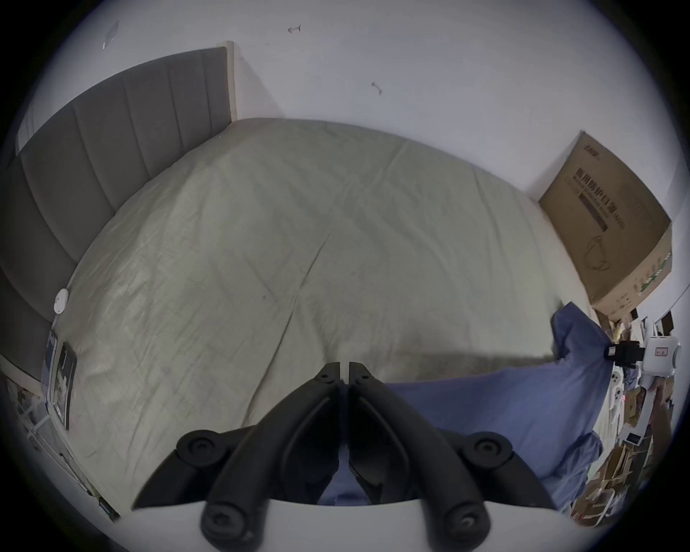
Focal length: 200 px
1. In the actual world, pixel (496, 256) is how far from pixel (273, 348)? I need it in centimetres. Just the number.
41.2
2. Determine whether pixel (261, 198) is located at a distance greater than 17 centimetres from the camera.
Yes.
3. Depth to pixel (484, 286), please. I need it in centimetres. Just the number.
28.0
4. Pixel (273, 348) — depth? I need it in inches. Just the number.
7.5
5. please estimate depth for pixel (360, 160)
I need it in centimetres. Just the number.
44.6
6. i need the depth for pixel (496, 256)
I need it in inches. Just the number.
13.0
